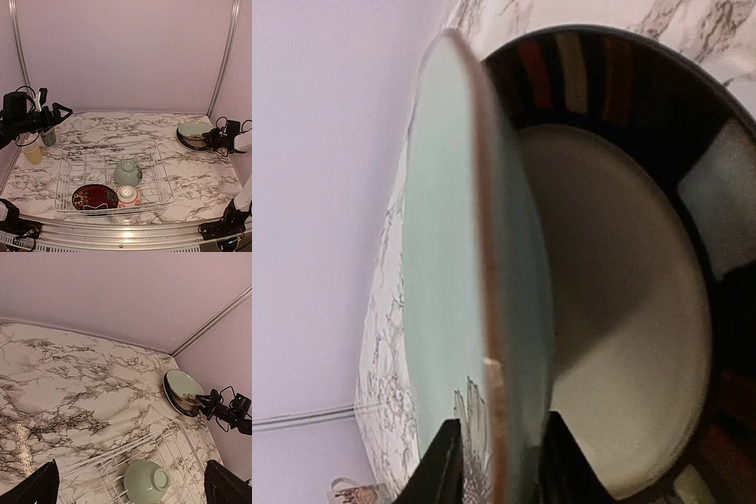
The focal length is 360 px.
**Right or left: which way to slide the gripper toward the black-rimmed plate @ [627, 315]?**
right

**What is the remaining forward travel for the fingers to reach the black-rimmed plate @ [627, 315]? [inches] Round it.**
1 inch

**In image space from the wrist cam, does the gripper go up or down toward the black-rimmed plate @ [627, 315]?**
up

